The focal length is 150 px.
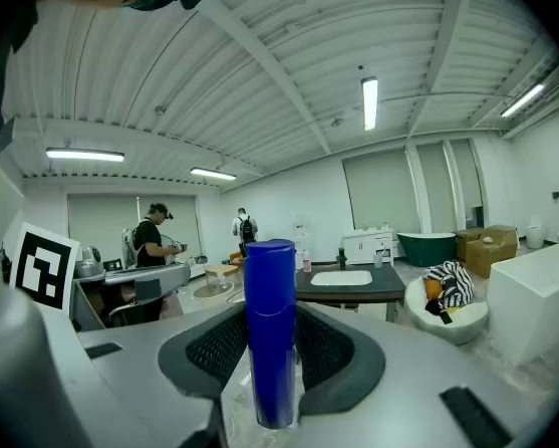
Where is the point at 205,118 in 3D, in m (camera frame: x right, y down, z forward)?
(-1.035, -1.514, 1.768)

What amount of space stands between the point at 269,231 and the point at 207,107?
11.207ft

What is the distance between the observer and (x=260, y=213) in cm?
455.6

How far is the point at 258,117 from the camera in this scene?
203.4cm

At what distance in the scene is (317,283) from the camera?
3.546ft

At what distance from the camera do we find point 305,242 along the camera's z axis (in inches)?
144.00

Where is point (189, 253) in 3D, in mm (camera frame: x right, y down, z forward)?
(-2701, 870, 4040)

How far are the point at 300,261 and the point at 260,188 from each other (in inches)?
96.43

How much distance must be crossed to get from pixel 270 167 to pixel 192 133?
7.761 ft

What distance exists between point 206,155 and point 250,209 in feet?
7.78

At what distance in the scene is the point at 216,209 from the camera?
4.92 meters

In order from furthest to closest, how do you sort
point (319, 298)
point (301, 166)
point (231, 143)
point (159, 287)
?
point (301, 166) → point (231, 143) → point (319, 298) → point (159, 287)

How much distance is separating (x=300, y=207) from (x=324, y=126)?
2.03 metres

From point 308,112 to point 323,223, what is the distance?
8.192 feet

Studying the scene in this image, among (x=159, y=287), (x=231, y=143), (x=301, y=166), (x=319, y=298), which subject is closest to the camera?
(x=159, y=287)

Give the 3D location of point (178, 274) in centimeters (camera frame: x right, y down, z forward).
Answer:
(-11.6, 5.7, 14.7)

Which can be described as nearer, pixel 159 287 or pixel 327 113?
pixel 159 287

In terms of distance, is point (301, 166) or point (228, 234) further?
point (228, 234)

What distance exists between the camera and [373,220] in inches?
124.71

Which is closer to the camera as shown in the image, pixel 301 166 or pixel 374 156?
pixel 374 156

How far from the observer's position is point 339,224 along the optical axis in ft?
11.50

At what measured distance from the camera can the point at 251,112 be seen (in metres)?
1.89

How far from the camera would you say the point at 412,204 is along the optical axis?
275.0 cm
